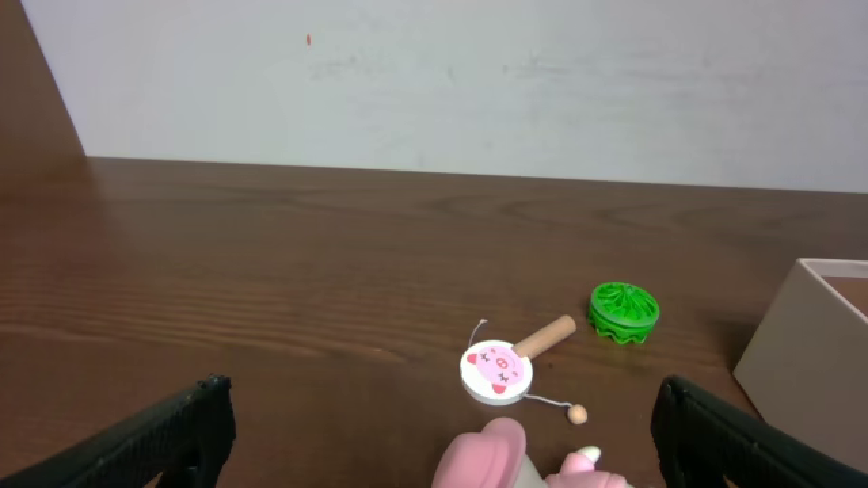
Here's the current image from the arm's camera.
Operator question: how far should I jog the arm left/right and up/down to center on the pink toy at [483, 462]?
2.1 centimetres to the right; 10.6 centimetres down
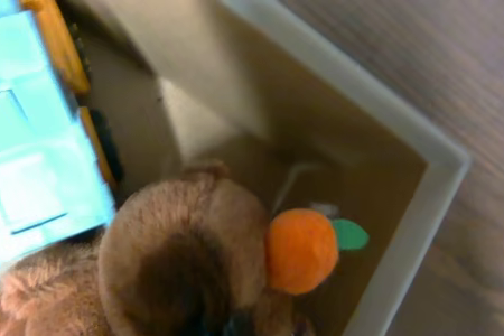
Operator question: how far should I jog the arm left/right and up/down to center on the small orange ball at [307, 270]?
2.4 centimetres to the right; 1.8 centimetres up
